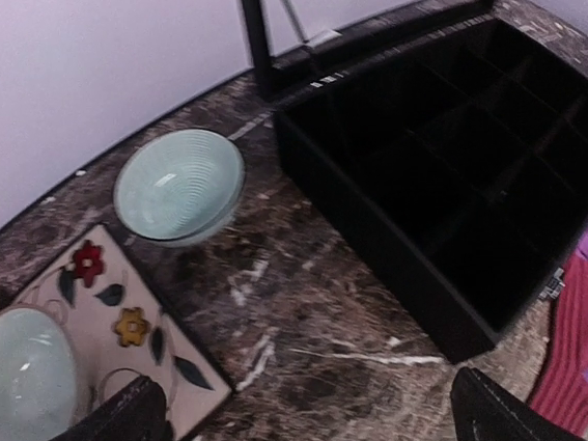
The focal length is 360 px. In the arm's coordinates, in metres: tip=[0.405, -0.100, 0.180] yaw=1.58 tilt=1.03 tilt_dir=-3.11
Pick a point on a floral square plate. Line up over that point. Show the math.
Floral square plate: at (124, 334)
Where the gripper would land: (319, 414)
Gap right in the image ≈ -0.157 m
Gap up in the image ≈ 0.054 m
Image right, in the arm's axes = (cos(yaw), sin(yaw)) = (cos(1.58), sin(1.58)) = (-0.009, 1.000)
Image up, in the arm's axes = (-sin(yaw), cos(yaw)) = (-1.000, -0.009)
Move = gap right × image right + gap up × image up = -0.157 × (-0.009, 1.000) + 0.054 × (-1.000, -0.009) = (-0.053, -0.157) m
New position = tip + move = (0.405, -0.100) + (-0.053, -0.157) = (0.352, -0.257) m
Distance to move = √((-0.053)² + (-0.157)²) = 0.166 m
Lined up before moving (within 0.02 m)? 0.166 ≥ 0.02, so no
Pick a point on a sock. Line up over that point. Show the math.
Sock: at (585, 374)
Where the gripper would land: (319, 414)
Gap right in the image ≈ 0.230 m
Gap up in the image ≈ -0.004 m
Image right, in the arm's axes = (cos(yaw), sin(yaw)) = (cos(1.58), sin(1.58)) = (-0.009, 1.000)
Image up, in the arm's axes = (-sin(yaw), cos(yaw)) = (-1.000, -0.009)
Move = gap right × image right + gap up × image up = 0.230 × (-0.009, 1.000) + (-0.004) × (-1.000, -0.009) = (0.002, 0.230) m
New position = tip + move = (0.405, -0.100) + (0.002, 0.230) = (0.407, 0.130) m
Distance to move = √(0.002² + 0.230²) = 0.230 m
Lined up before moving (within 0.02 m)? 0.230 ≥ 0.02, so no
